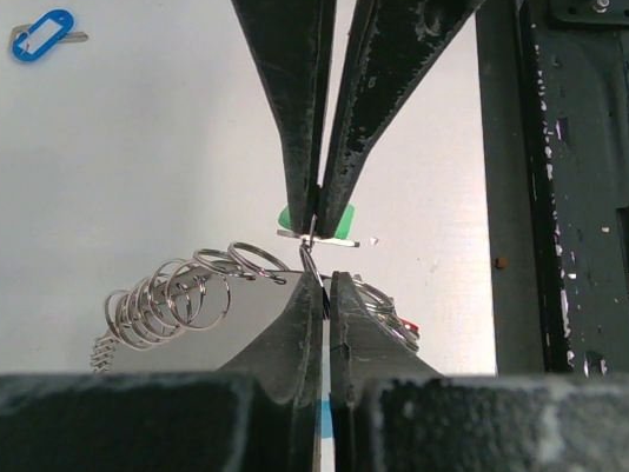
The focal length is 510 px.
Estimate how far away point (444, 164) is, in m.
0.328
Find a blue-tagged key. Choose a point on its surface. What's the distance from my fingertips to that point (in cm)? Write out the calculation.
Where the fingertips would meet: pixel (327, 283), depth ≈ 14.9 cm
Blue-tagged key: pixel (34, 42), depth ≈ 34.7 cm
Ahead = object depth - fingertip depth = 34.7 - 14.9 = 19.8 cm
Right of the fingertips ≈ -20.5 cm
Down from the fingertips ≈ -14.2 cm
Total distance = √(ahead² + right² + down²) = √(19.8² + (-20.5)² + (-14.2)²) = 31.8 cm
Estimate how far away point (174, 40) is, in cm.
35.5
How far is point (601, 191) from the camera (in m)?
0.321
